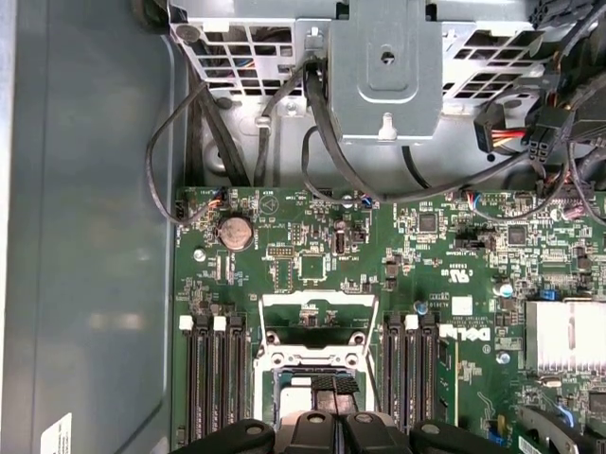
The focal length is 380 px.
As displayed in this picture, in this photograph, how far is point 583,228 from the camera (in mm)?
240

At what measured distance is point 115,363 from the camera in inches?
6.75

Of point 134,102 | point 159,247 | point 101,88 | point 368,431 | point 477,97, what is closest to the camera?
point 368,431

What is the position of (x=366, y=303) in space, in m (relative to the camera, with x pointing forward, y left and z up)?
(0.239, -0.041, -0.045)

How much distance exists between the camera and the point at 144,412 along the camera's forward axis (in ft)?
0.663

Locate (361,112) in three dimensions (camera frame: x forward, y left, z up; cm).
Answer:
(16.1, -2.5, 5.2)

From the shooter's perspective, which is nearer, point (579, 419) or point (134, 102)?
point (134, 102)

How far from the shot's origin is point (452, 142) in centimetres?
25.7

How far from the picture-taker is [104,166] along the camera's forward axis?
0.525 feet

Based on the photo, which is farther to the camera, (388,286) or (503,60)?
(388,286)

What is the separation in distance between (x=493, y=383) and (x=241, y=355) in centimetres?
16.1

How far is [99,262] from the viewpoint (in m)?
0.158

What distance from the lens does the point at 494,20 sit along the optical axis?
0.539 ft

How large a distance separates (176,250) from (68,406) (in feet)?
0.385

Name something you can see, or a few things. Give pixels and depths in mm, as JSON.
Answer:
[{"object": "cpu cover", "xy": [320, 297], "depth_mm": 239}]

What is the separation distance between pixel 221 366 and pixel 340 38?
0.645 ft

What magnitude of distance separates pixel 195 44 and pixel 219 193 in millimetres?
80

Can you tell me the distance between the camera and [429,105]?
16.1 centimetres
